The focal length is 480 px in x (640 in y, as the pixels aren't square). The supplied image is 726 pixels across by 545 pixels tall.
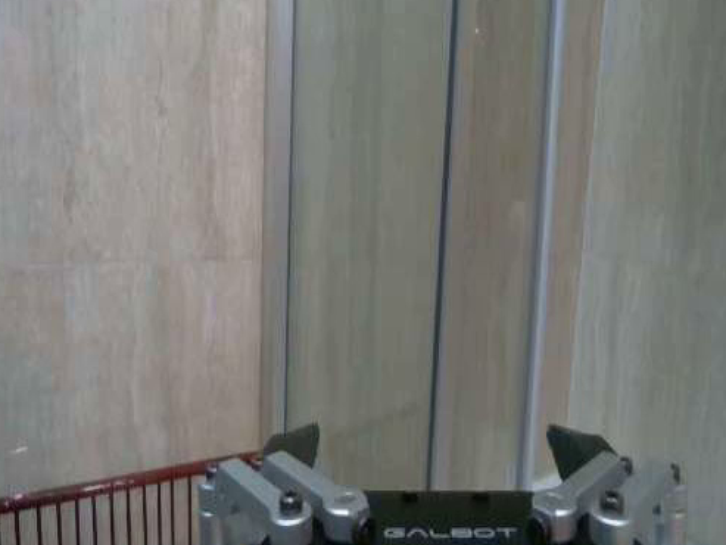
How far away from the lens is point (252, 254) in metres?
0.79

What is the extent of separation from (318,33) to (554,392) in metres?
0.93

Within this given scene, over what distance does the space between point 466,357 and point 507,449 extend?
7.5cm

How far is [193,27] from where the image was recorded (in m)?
0.71

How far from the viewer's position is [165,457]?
75.7cm

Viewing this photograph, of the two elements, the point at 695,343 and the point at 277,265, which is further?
the point at 695,343

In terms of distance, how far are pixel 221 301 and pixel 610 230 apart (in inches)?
37.39

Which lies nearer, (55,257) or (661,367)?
(55,257)

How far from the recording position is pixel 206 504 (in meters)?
0.16

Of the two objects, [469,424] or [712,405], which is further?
[712,405]

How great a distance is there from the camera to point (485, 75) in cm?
43.1

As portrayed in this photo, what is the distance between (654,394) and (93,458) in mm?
1138

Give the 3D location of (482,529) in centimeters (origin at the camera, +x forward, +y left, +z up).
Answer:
(13.4, -3.5, -5.6)

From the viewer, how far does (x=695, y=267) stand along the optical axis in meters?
1.00

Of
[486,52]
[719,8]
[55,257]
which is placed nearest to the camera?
[486,52]

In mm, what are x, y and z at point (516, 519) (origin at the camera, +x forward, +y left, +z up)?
(138, -46, -55)

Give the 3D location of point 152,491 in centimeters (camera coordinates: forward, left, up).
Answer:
(70.9, 29.6, -23.3)

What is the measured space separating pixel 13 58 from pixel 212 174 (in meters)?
0.24

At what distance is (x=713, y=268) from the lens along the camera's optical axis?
0.97 meters

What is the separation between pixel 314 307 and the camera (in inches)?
29.13

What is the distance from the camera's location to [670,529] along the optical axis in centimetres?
15.3

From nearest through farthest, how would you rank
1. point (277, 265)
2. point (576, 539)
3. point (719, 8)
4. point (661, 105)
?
1. point (576, 539)
2. point (277, 265)
3. point (719, 8)
4. point (661, 105)

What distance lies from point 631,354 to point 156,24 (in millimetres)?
1121
